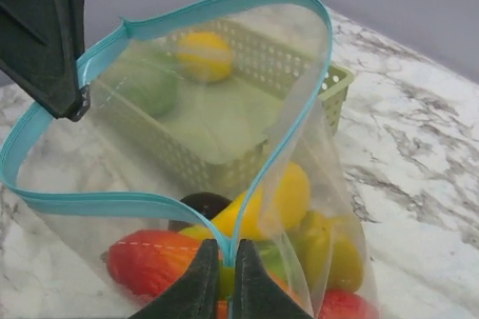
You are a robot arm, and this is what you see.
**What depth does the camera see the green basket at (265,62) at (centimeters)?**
54.9 centimeters

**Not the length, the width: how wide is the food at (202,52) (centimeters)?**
7.6 centimeters

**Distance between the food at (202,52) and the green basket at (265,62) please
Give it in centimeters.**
9.1 centimeters

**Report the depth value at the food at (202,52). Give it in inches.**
22.4 inches

